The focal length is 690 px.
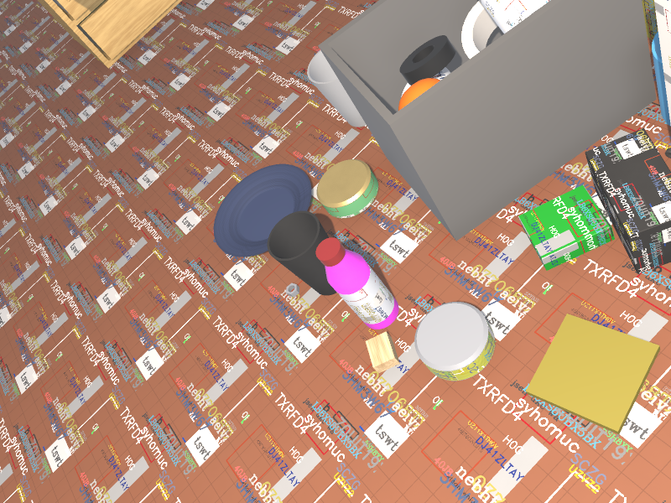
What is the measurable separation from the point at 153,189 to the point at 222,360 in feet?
1.396

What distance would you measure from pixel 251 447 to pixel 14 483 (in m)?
0.397

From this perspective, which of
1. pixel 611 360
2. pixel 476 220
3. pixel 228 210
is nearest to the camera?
pixel 611 360

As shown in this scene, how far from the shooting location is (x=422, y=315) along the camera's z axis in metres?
0.833

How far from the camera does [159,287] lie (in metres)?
1.079

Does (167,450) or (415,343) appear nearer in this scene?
(415,343)

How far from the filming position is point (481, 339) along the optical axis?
2.433 feet

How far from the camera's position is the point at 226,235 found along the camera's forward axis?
105.6 centimetres

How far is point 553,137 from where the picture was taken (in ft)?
2.695

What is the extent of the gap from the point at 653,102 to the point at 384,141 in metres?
0.334

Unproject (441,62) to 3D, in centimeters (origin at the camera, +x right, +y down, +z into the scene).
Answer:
(12.4, -22.1, 80.9)

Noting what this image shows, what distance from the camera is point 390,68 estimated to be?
2.953 feet

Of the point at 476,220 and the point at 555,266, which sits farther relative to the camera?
the point at 476,220

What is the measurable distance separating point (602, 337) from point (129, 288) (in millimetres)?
727

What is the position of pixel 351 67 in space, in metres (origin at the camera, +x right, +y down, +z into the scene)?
(0.021, -0.233, 0.876)

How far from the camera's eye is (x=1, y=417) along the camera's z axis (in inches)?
42.56

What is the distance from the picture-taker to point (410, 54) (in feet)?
2.833
